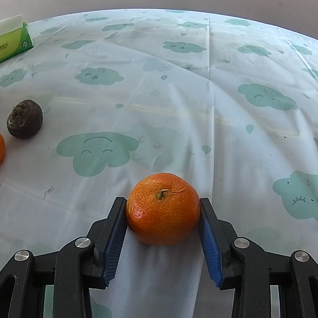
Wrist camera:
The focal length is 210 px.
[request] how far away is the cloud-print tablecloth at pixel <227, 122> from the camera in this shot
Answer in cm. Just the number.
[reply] 17.5
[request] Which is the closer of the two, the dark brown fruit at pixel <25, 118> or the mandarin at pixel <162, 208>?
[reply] mandarin
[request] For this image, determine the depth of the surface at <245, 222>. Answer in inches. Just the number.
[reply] 4.8
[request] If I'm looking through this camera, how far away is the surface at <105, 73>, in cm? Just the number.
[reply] 23.6
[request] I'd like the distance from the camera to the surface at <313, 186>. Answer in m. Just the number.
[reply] 0.131
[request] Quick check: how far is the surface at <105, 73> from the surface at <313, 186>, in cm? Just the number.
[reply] 24.9
